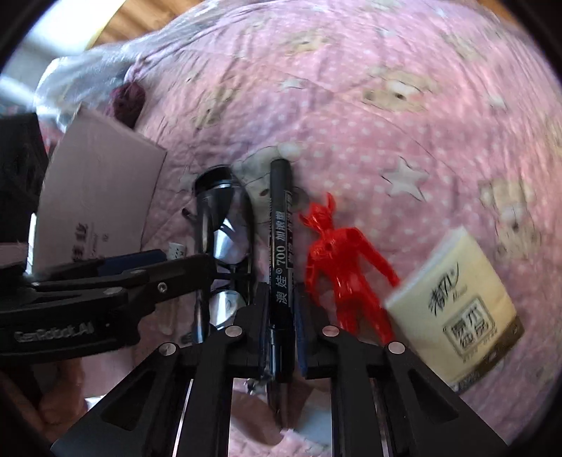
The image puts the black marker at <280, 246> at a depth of 118 mm.
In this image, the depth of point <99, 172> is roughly 142 mm.
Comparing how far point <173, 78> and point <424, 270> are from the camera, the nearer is point <424, 270>.
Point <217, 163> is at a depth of 169 mm.
